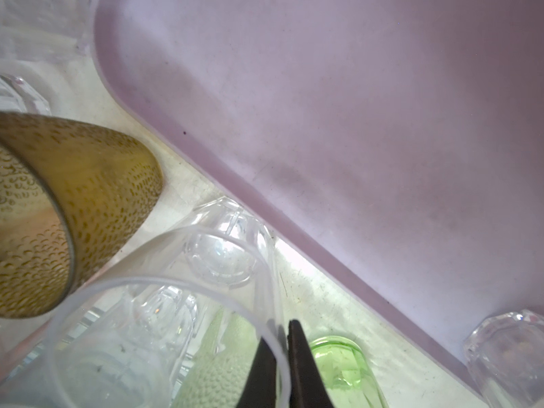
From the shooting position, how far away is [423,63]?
0.114m

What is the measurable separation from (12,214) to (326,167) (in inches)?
6.51

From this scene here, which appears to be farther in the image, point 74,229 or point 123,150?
point 123,150

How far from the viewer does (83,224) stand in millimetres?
83

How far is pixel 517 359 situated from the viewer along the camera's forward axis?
0.450ft

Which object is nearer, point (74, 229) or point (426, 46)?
point (74, 229)

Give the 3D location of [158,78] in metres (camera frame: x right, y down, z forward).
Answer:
(-0.062, -0.065, 0.129)

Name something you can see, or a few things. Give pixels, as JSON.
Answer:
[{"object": "clear glass", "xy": [220, 250]}]

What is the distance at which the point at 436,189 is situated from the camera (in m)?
0.133

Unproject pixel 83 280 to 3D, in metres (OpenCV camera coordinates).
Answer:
(-0.075, 0.029, 0.093)

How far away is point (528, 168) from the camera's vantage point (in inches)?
4.90

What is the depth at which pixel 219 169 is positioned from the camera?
141 mm

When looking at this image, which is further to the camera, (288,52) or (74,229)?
(288,52)

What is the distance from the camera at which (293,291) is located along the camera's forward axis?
0.172 m

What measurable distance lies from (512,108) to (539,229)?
0.074 m

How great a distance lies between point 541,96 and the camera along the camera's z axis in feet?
0.371

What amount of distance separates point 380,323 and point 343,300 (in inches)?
1.40

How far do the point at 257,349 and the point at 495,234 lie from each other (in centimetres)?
15.9
